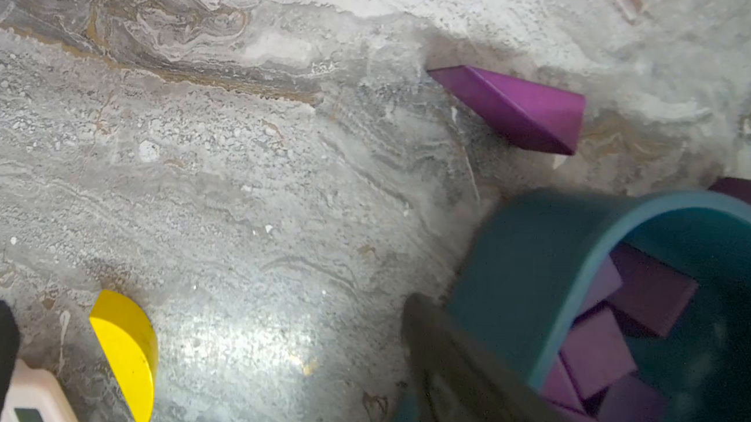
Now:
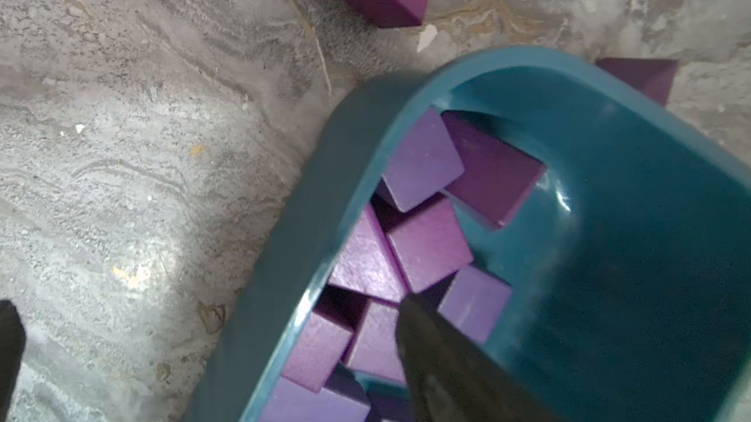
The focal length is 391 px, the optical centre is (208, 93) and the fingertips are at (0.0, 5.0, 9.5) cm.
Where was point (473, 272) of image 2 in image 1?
[631, 381]
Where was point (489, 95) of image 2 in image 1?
[653, 222]
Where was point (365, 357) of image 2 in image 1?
out of view
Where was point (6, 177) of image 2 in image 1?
[206, 269]
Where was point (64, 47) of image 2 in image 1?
[259, 160]
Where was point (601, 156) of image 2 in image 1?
[749, 277]
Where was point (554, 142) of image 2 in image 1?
[704, 262]
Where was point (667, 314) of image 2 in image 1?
out of view
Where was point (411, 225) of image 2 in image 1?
[578, 333]
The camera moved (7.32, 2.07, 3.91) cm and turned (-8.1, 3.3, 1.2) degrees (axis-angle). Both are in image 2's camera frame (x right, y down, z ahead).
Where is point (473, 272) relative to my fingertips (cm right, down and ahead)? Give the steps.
Match in image 1: (631, 381)
Lens distortion: small
With the camera's turn undone = (631, 381) rotated by (8.1, -3.3, -1.2) degrees = (558, 284)
Disparity in x = 558 - 473 = 85 px
Pixels from centre = 558 - 208 = 350 px
Depth = (focal length * move right - pixels from centre * move ahead) / disparity = (391 * 7.32 - 350 * 3.91) / 85 = (2862.12 - 1368.5) / 85 = 1493.62 / 85 = 17.6 cm
Right of the camera ≈ 12.0 cm
Down from the camera ≈ 7.5 cm
From the fingertips = (right, down, depth) - fingertips = (12.0, 7.5, 17.6) - (0.0, 5.0, 9.5) = (12.0, 2.5, 8.1) cm
Between the fingers? no
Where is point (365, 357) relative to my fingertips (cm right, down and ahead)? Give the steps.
Match in image 1: out of view, so can't triangulate
Estimated depth ≈ 15.5 cm
Right of the camera ≈ 6.2 cm
Down from the camera ≈ 9.8 cm
From the fingertips = (right, down, depth) - fingertips = (6.2, 9.8, 15.5) - (0.0, 5.0, 9.5) = (6.2, 4.8, 6.0) cm
Between the fingers? no
